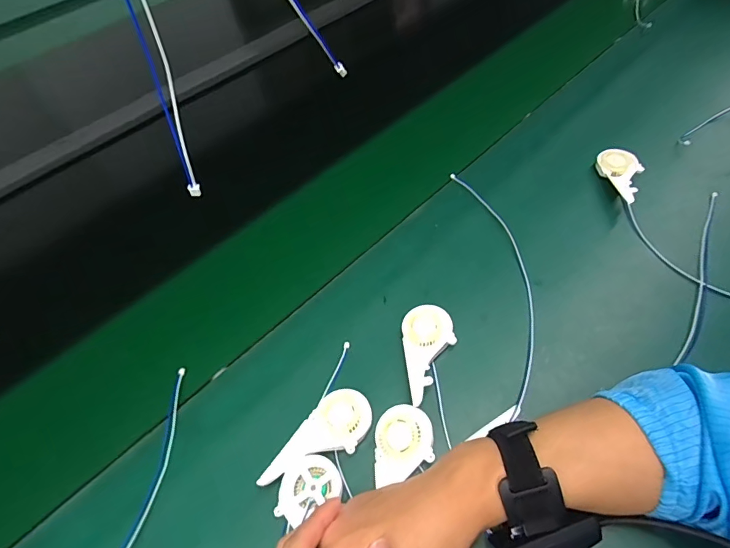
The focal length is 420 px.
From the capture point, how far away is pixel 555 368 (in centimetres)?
35.0

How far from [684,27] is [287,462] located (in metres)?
0.850

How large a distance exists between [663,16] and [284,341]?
777mm

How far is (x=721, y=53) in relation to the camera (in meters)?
0.590

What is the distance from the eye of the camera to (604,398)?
0.915 feet

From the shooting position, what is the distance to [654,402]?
25.4 centimetres

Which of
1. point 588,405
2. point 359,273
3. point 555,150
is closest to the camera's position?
point 588,405

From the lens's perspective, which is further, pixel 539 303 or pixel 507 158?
pixel 507 158

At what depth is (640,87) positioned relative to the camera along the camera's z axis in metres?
0.577

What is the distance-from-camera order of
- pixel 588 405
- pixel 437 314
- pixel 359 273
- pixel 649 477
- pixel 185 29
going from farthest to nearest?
pixel 185 29
pixel 359 273
pixel 437 314
pixel 588 405
pixel 649 477

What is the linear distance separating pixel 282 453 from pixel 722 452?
11.37 inches

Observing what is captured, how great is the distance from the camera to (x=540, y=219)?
17.75 inches

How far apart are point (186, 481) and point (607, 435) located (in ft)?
1.029

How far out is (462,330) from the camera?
0.378 meters

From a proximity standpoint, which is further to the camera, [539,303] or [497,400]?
[539,303]

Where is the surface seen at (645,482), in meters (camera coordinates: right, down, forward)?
(0.172, 0.128, 0.239)

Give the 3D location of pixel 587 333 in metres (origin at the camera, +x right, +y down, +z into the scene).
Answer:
(0.205, 0.055, 0.363)

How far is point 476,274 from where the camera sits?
0.408 metres

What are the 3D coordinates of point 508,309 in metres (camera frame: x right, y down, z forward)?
(0.138, 0.034, 0.388)

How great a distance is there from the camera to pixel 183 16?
1409 millimetres

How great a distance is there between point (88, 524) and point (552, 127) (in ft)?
1.951

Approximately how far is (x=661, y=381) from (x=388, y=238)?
0.274m
